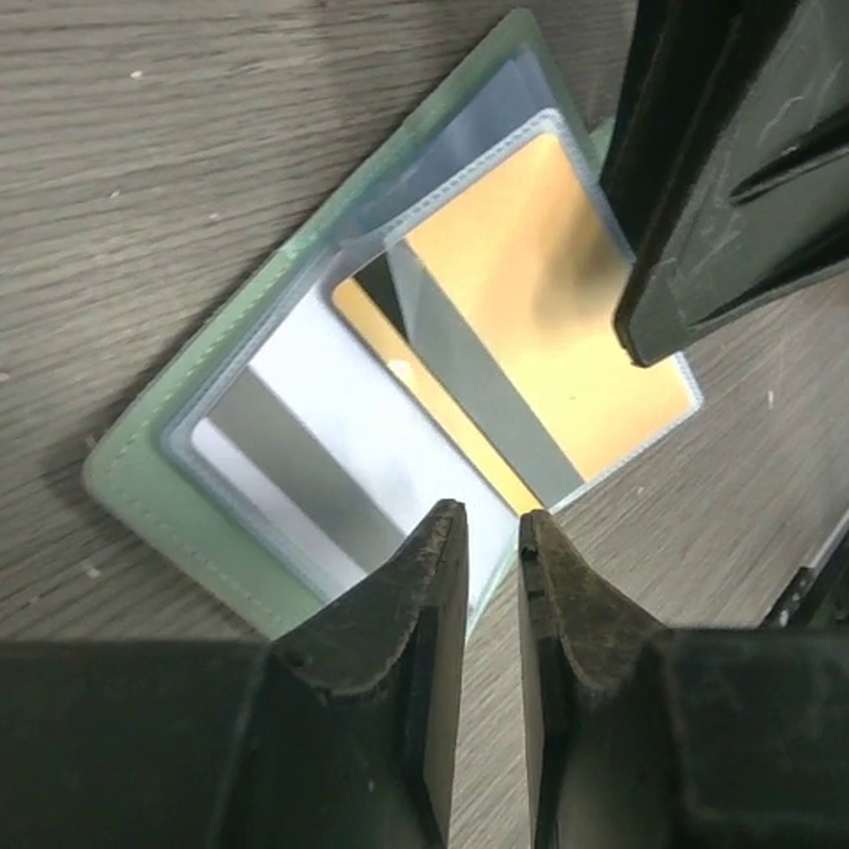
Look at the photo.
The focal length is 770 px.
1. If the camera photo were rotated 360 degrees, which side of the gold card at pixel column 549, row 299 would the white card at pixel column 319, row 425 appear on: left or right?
left
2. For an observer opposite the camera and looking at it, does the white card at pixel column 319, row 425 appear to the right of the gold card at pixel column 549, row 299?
yes
